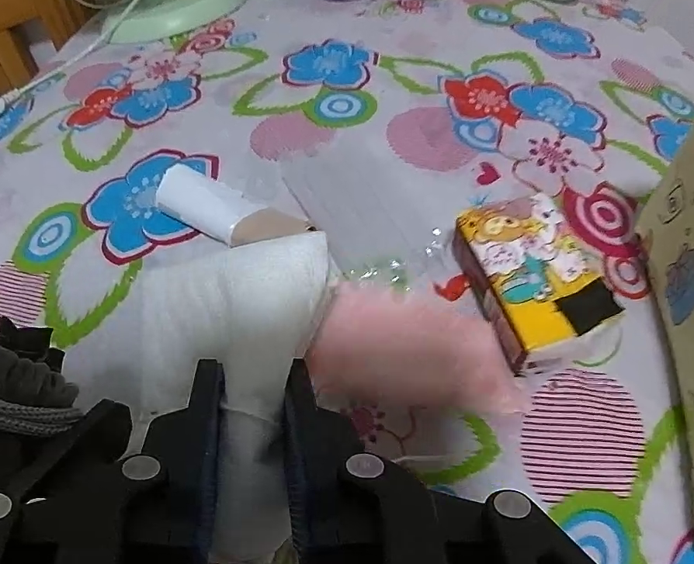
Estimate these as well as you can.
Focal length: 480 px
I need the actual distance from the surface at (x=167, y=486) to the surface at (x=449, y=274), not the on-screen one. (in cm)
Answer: 16.9
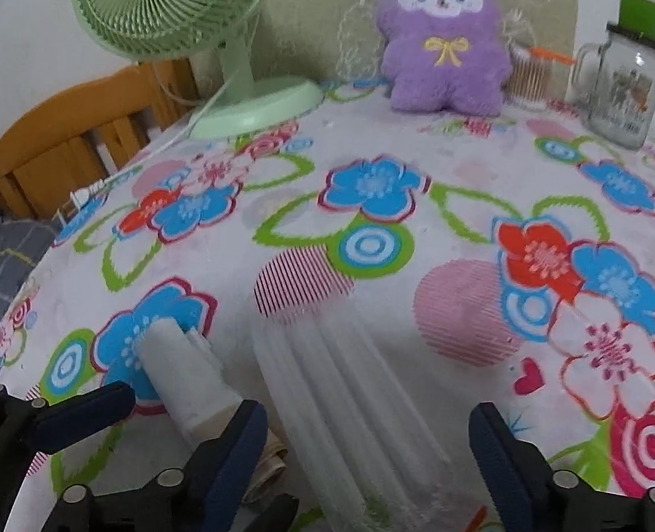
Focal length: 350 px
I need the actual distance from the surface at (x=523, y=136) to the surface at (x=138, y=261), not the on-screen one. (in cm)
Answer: 34.8
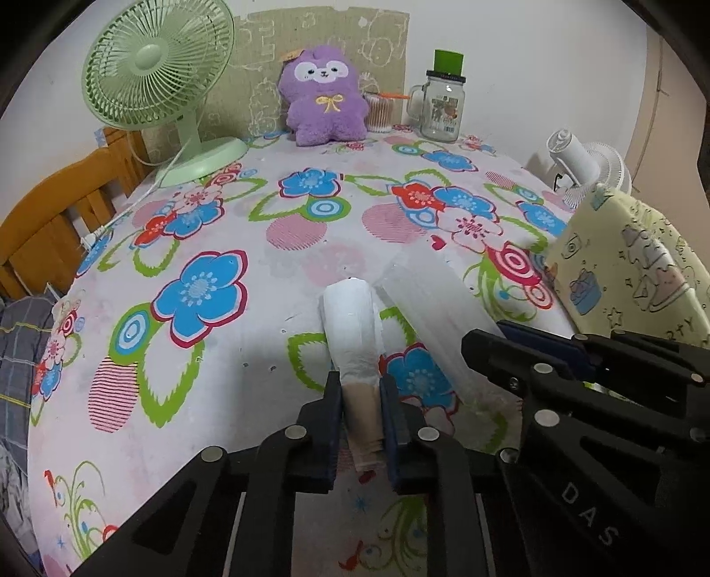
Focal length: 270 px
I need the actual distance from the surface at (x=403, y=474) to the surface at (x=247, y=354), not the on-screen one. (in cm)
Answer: 11.8
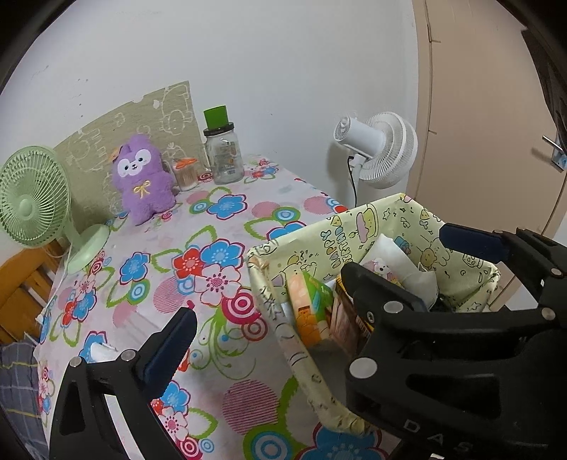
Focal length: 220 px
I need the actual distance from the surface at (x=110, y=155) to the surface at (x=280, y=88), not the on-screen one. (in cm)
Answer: 53.0
